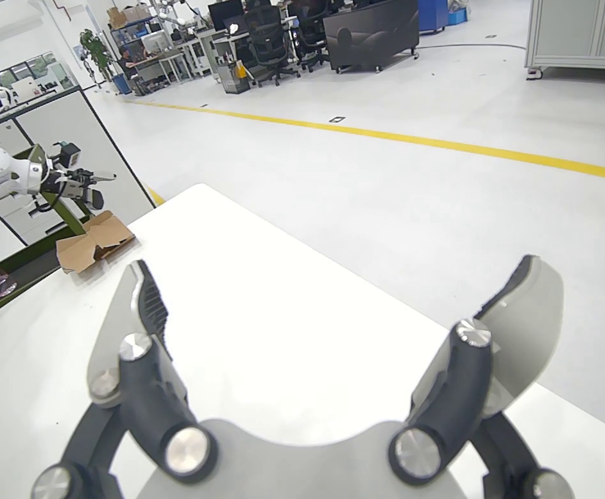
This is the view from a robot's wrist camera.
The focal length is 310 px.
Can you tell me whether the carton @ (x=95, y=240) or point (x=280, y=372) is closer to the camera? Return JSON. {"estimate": "point (x=280, y=372)"}
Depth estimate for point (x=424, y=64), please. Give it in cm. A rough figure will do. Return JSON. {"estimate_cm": 309}
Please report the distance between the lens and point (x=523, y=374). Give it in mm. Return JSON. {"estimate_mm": 72}
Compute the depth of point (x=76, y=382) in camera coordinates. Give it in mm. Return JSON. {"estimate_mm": 450}
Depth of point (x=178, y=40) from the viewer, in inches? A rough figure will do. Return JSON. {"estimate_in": 139}
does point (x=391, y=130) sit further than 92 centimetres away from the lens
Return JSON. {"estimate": true}
